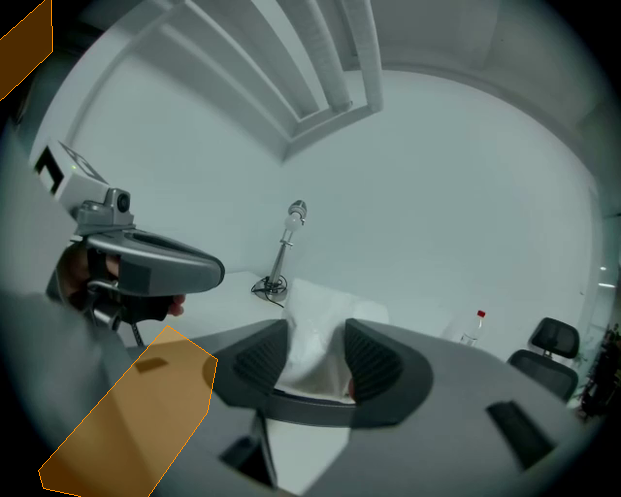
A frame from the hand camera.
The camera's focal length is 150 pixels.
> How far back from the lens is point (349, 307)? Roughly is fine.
In this image, the depth of point (349, 307) is roughly 5 inches.
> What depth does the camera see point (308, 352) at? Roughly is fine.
The z-distance from the camera to point (308, 352) is 4 inches.
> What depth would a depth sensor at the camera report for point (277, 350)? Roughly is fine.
The range from the camera to point (277, 350) is 4 inches.
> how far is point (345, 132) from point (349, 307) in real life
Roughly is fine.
In the real scene, point (349, 307) and point (345, 132) are separated by 35 inches, point to point.
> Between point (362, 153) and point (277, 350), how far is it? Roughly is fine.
As the crow flies, point (277, 350) to point (362, 153) is 32 inches.
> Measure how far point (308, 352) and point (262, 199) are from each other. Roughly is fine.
Point (262, 199) lies at a distance from point (308, 352) of about 33 inches.
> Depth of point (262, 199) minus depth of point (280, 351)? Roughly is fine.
How much farther point (262, 199) is than point (280, 351) from the camera: 28 inches.
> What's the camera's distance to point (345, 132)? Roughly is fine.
The z-distance from the camera to point (345, 132) is 27 inches.
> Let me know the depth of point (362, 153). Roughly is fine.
Point (362, 153) sits 25 inches from the camera.
